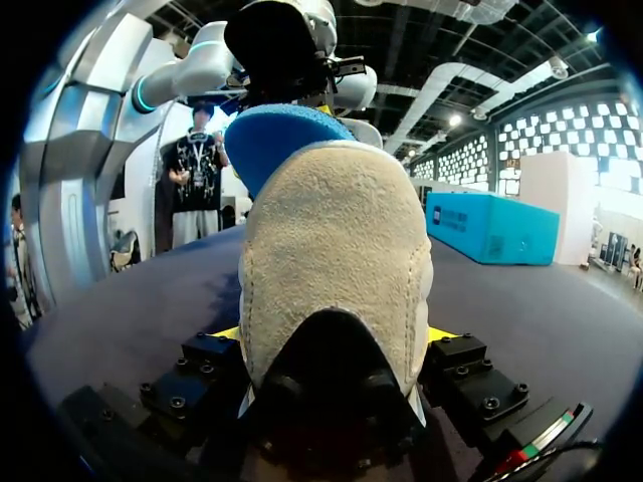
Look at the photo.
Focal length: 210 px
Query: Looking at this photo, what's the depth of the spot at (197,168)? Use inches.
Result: Roughly 55.2 in
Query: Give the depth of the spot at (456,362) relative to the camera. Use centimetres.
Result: Roughly 6.3 cm
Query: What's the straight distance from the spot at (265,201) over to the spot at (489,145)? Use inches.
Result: Roughly 287.1 in
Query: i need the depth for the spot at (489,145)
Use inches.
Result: Roughly 183.0 in
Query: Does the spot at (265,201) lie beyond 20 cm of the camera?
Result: No
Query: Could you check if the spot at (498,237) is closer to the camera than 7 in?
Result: No
